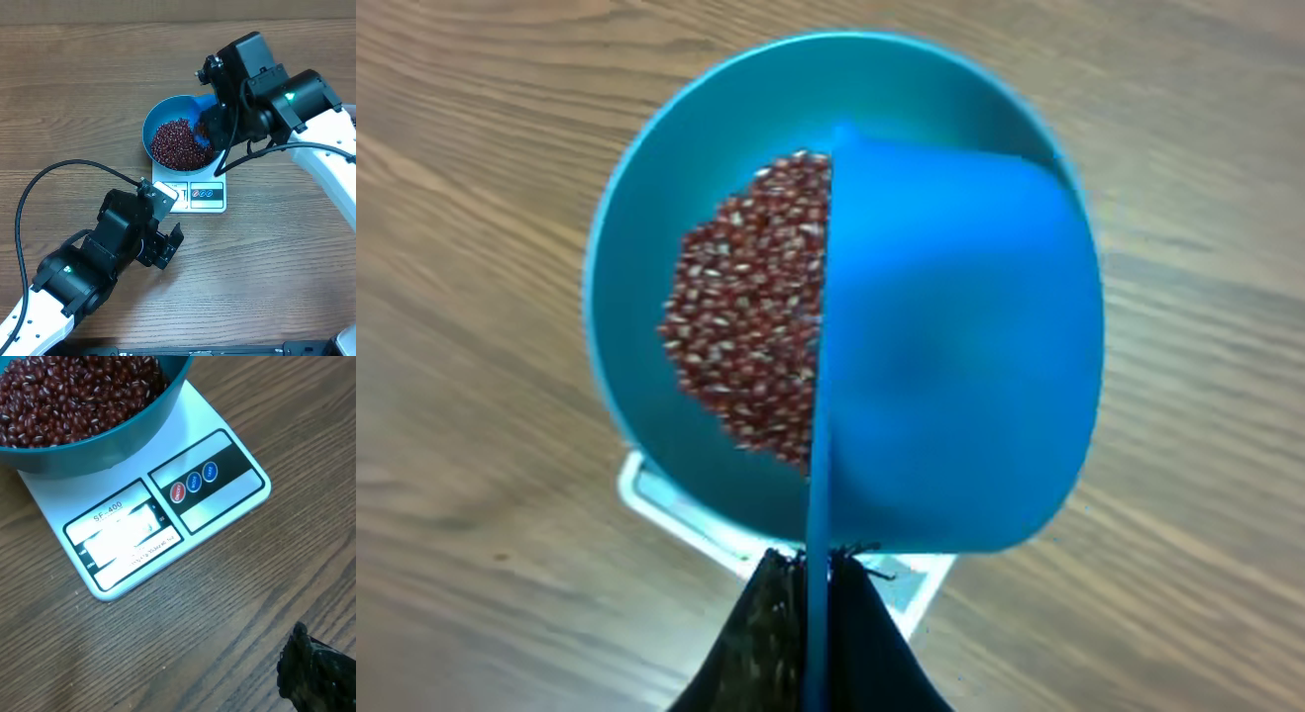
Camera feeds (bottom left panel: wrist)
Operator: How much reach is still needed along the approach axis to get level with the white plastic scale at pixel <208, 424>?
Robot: Depth-wise, along the approach, the white plastic scale at pixel <208, 424> lies in front of the fingers by 185 millimeters.
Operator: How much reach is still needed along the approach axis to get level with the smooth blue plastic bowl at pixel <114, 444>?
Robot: Depth-wise, along the approach, the smooth blue plastic bowl at pixel <114, 444> lies in front of the fingers by 96 millimeters.
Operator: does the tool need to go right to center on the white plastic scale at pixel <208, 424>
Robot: yes
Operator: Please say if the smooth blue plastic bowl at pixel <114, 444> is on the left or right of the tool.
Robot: With the gripper as reference, the smooth blue plastic bowl at pixel <114, 444> sits to the left.
